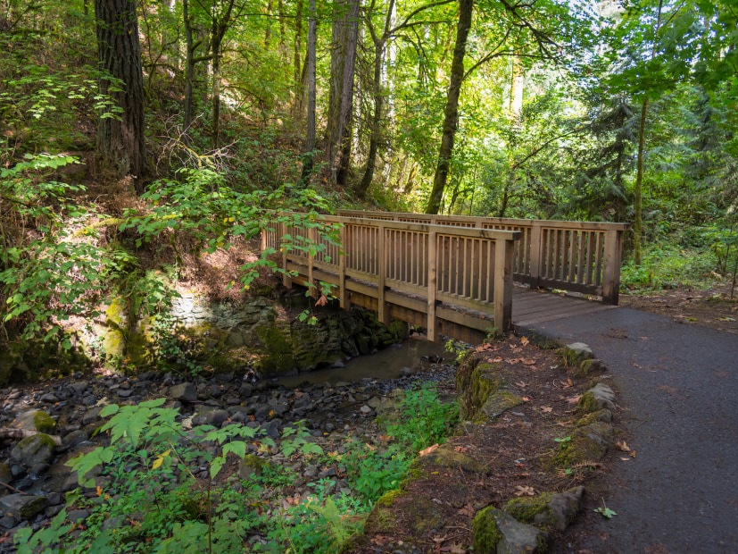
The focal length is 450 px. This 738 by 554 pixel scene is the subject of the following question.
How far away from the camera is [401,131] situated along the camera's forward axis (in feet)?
49.4

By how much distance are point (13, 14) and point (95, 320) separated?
8.51m

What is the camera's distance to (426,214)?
9750 millimetres

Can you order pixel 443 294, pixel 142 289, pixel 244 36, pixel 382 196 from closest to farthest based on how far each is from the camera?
1. pixel 443 294
2. pixel 142 289
3. pixel 244 36
4. pixel 382 196

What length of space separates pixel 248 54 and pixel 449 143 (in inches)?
304

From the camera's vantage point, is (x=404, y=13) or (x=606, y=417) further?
(x=404, y=13)

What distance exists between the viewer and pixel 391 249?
23.0 ft

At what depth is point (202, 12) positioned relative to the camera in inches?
383

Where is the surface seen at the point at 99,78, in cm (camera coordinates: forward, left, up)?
(785, 477, 351)

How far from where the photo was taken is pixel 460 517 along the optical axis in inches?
103

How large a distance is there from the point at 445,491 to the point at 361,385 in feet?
19.1

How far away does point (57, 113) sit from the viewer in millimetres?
8736

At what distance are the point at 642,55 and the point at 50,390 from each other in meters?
14.7

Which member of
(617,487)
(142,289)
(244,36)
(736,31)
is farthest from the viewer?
(244,36)

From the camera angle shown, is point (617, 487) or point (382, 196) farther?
point (382, 196)

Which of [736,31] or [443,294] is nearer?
[736,31]

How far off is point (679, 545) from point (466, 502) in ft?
3.44

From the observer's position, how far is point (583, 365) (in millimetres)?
4396

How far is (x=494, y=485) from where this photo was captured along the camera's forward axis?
287 cm

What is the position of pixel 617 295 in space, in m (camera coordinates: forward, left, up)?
(6.66, -3.61, -0.27)

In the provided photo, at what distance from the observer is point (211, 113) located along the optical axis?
1315 cm

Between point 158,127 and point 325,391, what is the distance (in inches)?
324

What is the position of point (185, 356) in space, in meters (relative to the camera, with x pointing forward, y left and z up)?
(8.61, 3.55, -1.52)
